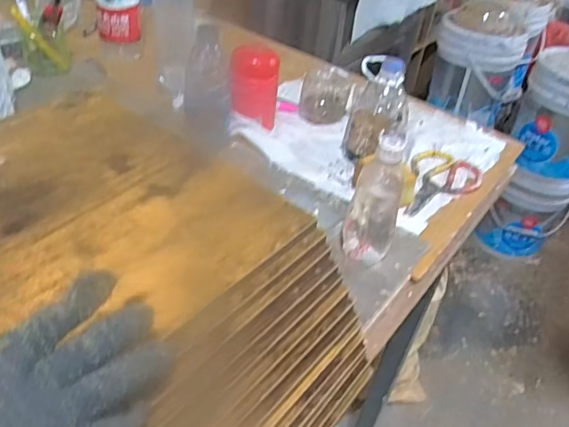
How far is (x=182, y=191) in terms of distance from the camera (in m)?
0.474

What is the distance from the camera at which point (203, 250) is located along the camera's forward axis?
41.9 centimetres

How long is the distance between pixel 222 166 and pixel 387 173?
0.667ft

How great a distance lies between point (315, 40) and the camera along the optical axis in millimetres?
1677

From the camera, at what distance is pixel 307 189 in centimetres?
78.7

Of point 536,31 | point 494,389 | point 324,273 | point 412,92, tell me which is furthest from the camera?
point 412,92

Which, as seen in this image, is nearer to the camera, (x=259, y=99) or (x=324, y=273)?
(x=324, y=273)

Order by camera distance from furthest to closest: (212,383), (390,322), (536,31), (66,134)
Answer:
1. (536,31)
2. (390,322)
3. (66,134)
4. (212,383)

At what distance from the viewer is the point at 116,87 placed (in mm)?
981

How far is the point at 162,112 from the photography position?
3.149 feet

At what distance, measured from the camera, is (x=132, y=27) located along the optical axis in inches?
40.53

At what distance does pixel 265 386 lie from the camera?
418 millimetres

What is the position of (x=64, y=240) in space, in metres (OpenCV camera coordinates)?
(-0.173, 0.021, 0.409)

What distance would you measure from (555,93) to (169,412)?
1674 mm

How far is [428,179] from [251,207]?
468 mm

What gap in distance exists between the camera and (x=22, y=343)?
272 mm

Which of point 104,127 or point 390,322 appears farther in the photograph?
point 390,322

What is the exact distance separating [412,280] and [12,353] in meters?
0.512

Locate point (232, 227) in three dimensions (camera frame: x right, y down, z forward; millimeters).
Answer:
(-44, 12, 442)

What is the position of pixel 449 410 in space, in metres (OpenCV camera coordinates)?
(0.464, 0.554, 1.446)

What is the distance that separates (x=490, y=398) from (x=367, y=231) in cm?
112.4

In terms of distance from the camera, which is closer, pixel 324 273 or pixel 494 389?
pixel 324 273

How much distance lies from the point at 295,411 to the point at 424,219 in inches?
15.74
